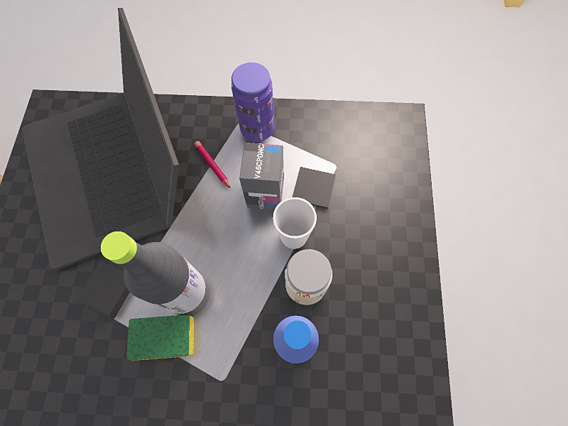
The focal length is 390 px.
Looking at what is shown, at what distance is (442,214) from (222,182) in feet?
3.086

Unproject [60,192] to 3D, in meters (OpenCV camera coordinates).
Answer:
(-0.421, -0.039, 0.732)

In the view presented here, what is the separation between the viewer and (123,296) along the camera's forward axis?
657 mm

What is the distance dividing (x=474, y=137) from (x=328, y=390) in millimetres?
1244

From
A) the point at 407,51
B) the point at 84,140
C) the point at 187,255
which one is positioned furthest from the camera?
the point at 407,51

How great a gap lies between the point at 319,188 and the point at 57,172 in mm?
503

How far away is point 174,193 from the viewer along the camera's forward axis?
60.9 centimetres

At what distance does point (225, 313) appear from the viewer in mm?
661

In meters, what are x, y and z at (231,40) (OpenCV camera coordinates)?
(-0.229, -0.746, 1.683)

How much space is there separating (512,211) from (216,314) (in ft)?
3.917

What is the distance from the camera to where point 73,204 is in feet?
2.370

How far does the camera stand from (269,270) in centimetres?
68.6

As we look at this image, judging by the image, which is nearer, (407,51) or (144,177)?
(144,177)

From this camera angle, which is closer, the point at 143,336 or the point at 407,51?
the point at 143,336

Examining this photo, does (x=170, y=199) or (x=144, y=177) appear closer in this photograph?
(x=170, y=199)

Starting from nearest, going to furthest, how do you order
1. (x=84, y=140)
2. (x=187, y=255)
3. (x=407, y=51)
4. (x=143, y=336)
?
1. (x=143, y=336)
2. (x=187, y=255)
3. (x=84, y=140)
4. (x=407, y=51)

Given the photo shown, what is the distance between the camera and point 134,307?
66.6 centimetres

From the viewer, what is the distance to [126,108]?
0.797m

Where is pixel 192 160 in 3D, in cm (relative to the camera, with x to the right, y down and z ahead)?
(-18.0, -10.3, 76.6)

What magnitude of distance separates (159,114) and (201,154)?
19.1 centimetres

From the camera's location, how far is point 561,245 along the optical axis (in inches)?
52.80

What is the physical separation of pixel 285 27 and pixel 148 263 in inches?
60.79

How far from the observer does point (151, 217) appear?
712 mm
